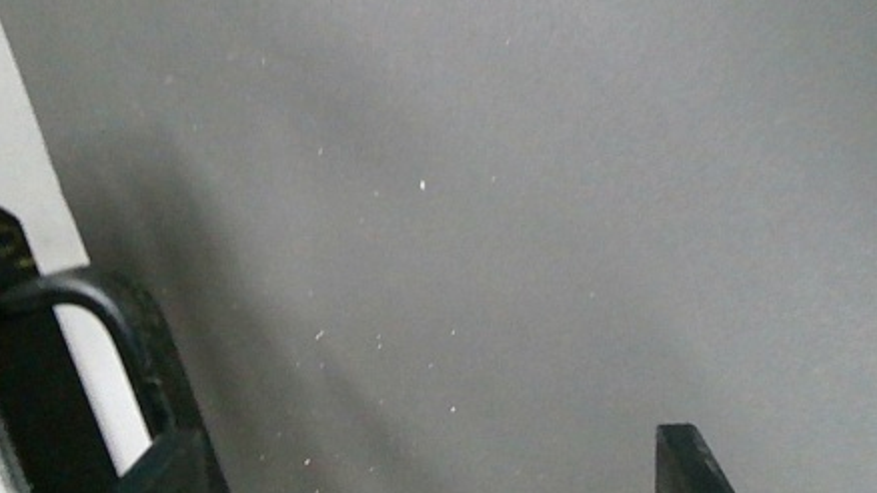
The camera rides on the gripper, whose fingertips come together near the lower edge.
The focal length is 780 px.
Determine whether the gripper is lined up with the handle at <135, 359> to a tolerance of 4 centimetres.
Nope

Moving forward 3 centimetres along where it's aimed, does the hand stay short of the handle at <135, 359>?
Yep

